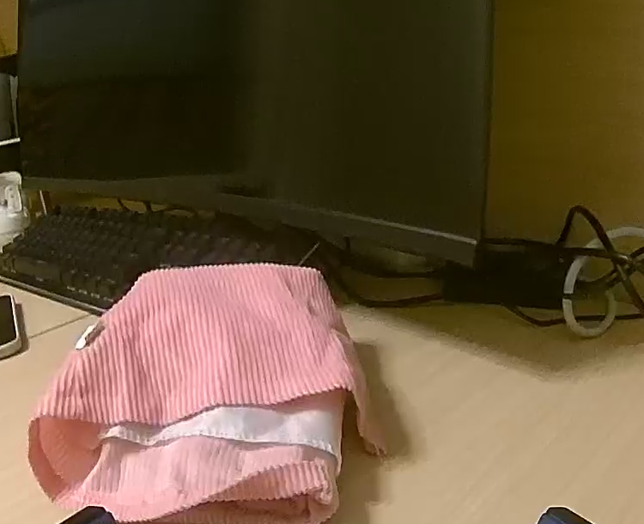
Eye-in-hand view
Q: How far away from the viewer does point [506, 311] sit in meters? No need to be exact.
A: around 0.52 m
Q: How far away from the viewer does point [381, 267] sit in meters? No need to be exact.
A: around 0.60 m
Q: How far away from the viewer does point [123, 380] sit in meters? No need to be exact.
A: around 0.32 m
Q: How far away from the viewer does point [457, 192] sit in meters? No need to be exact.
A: around 0.37 m
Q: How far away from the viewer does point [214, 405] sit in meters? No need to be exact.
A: around 0.31 m
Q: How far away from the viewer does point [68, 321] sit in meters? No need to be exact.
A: around 0.59 m
